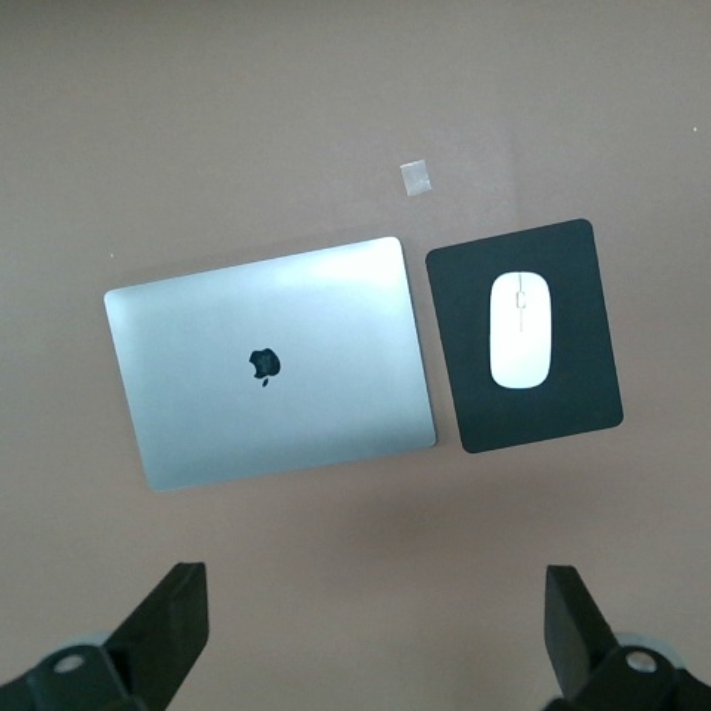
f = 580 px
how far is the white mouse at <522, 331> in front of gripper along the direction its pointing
403 mm.
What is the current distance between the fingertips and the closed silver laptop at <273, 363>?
427 mm.
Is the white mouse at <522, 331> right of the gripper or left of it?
Right.
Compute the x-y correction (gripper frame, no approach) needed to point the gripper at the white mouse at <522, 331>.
115 mm to the right / 57 mm up.
